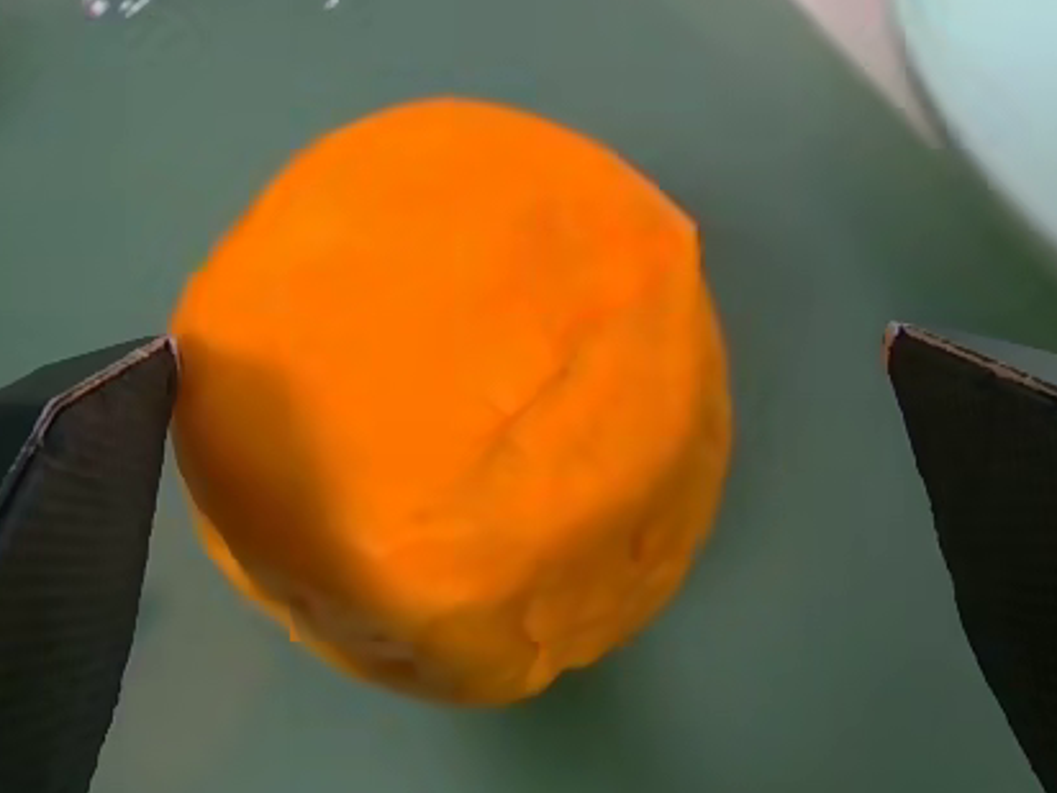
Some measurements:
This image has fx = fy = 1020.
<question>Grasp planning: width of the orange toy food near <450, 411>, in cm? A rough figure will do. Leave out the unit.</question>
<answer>7</answer>
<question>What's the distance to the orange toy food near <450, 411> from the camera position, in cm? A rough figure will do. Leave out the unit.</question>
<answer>10</answer>
